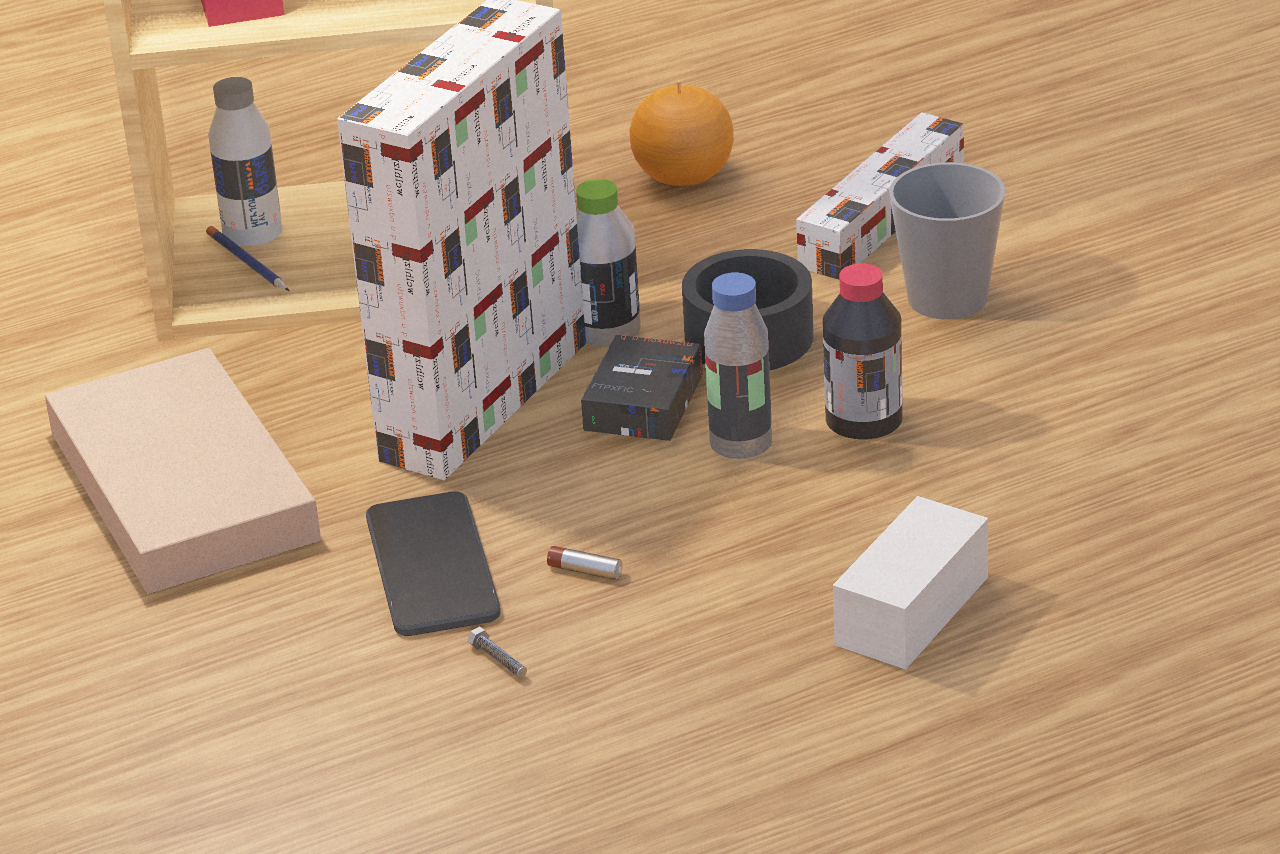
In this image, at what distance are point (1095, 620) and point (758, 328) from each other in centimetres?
31.7

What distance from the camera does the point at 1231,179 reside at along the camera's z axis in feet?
8.705

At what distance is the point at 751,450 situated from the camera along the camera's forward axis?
2367mm

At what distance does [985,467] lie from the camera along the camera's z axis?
2345mm

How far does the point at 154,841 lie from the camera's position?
206.3 centimetres

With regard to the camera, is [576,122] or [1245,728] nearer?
[1245,728]

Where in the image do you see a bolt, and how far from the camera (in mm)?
[495,651], 2187 mm

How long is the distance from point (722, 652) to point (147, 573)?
39.6cm

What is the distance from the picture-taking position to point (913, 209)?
2.518m

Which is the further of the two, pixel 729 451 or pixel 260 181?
pixel 260 181

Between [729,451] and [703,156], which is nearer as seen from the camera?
[729,451]

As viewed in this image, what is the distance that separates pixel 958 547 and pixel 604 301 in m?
0.412

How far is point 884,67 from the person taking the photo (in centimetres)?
283.9

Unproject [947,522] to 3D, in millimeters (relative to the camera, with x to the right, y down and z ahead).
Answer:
(202, 63, 2210)

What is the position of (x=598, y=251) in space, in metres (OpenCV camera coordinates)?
(-0.030, -0.128, 2.456)

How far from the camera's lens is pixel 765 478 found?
2348 millimetres

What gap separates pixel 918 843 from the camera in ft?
6.637

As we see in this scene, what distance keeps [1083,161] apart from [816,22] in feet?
1.088
